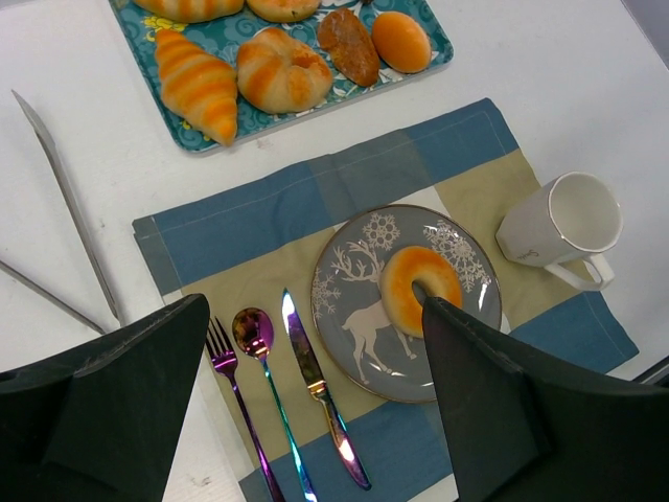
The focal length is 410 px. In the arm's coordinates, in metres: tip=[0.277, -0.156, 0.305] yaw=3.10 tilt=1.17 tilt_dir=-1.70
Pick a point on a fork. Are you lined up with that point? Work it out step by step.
Fork: pixel (220, 347)
Going straight down, the gripper lands at: (273, 349)
Offset right in the image ≈ -0.054 m
Offset up in the image ≈ 0.001 m
Image right, in the arm's axes = (cos(yaw), sin(yaw)) = (cos(3.10), sin(3.10)) = (-0.999, 0.042)
Image up, in the arm's axes = (-sin(yaw), cos(yaw)) = (-0.042, -0.999)
Move = offset right · image right + offset up · image up = -0.054 · (-0.999, 0.042) + 0.001 · (-0.042, -0.999) = (0.054, -0.003) m
Goal = tip + move = (0.277, -0.156) + (0.054, -0.003) = (0.331, -0.159) m
Length of the move = √(0.054² + (-0.003)²) = 0.054 m
Lined up (within 0.02 m)? 0.054 ≥ 0.02, so no
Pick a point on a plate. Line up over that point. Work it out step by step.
Plate: pixel (384, 361)
Going straight down, the gripper lands at: (273, 349)
Offset right in the image ≈ 0.114 m
Offset up in the image ≈ -0.011 m
Image right, in the arm's axes = (cos(yaw), sin(yaw)) = (cos(3.10), sin(3.10)) = (-0.999, 0.042)
Image up, in the arm's axes = (-sin(yaw), cos(yaw)) = (-0.042, -0.999)
Move = offset right · image right + offset up · image up = 0.114 · (-0.999, 0.042) + (-0.011) · (-0.042, -0.999) = (-0.113, 0.016) m
Goal = tip + move = (0.277, -0.156) + (-0.113, 0.016) = (0.164, -0.140) m
Length of the move = √((-0.113)² + 0.016²) = 0.114 m
Already lined up (within 0.02 m)? 0.114 ≥ 0.02, so no
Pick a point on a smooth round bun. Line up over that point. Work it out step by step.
Smooth round bun: pixel (421, 266)
Going straight down, the gripper lands at: (273, 349)
Offset right in the image ≈ 0.146 m
Offset up in the image ≈ 0.083 m
Image right, in the arm's axes = (cos(yaw), sin(yaw)) = (cos(3.10), sin(3.10)) = (-0.999, 0.042)
Image up, in the arm's axes = (-sin(yaw), cos(yaw)) = (-0.042, -0.999)
Move = offset right · image right + offset up · image up = 0.146 · (-0.999, 0.042) + 0.083 · (-0.042, -0.999) = (-0.149, -0.077) m
Goal = tip + move = (0.277, -0.156) + (-0.149, -0.077) = (0.128, -0.233) m
Length of the move = √((-0.149)² + (-0.077)²) = 0.168 m
Already lined up (within 0.02 m)? 0.168 ≥ 0.02, so no
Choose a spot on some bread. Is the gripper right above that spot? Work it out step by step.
Bread: pixel (284, 77)
Going straight down, the gripper lands at: (273, 349)
Offset right in the image ≈ -0.003 m
Offset up in the image ≈ 0.284 m
Image right, in the arm's axes = (cos(yaw), sin(yaw)) = (cos(3.10), sin(3.10)) = (-0.999, 0.042)
Image up, in the arm's axes = (-sin(yaw), cos(yaw)) = (-0.042, -0.999)
Move = offset right · image right + offset up · image up = -0.003 · (-0.999, 0.042) + 0.284 · (-0.042, -0.999) = (-0.009, -0.284) m
Goal = tip + move = (0.277, -0.156) + (-0.009, -0.284) = (0.268, -0.440) m
Length of the move = √((-0.009)² + (-0.284)²) = 0.284 m
Lined up (within 0.02 m)? 0.284 ≥ 0.02, so no
